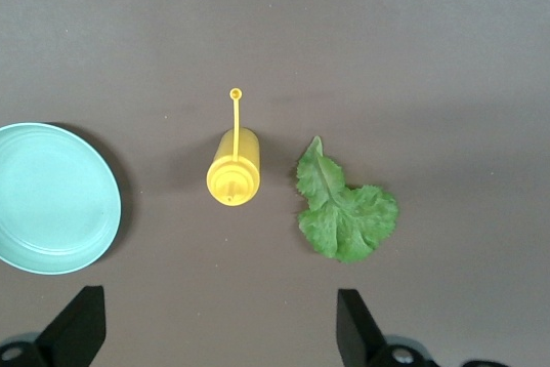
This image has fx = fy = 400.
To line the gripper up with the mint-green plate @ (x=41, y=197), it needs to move 25.2cm to the left.
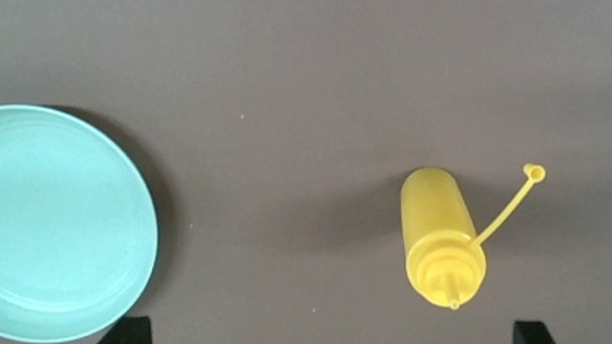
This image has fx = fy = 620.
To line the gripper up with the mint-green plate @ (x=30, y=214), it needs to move 26.8cm to the left.
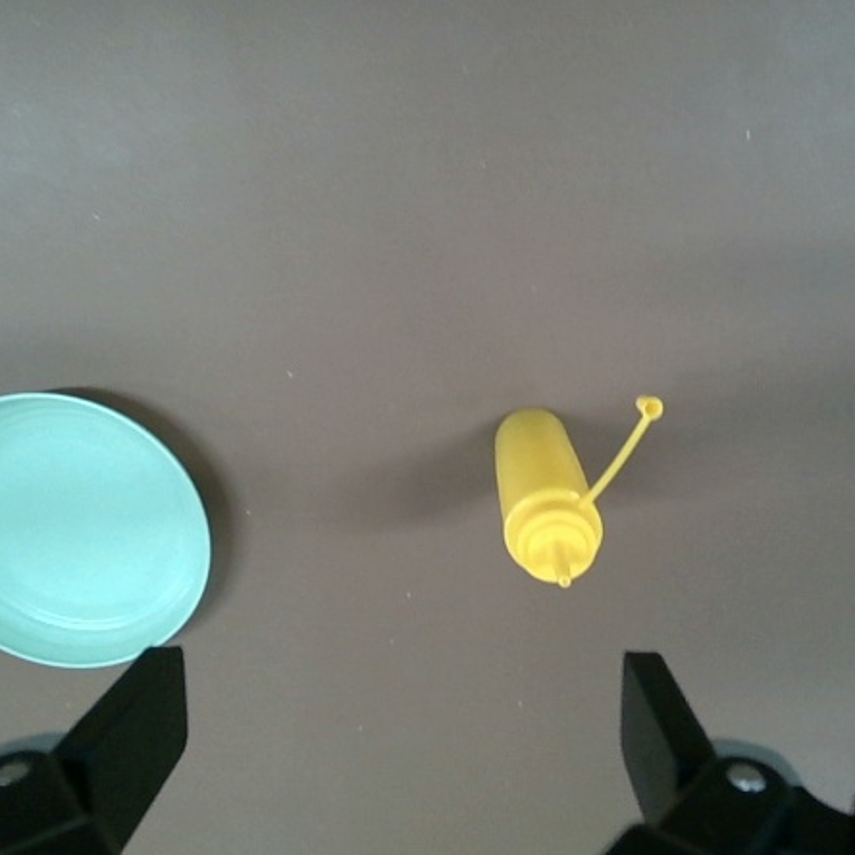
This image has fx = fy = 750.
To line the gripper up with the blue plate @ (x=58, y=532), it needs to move 25.9cm to the left.
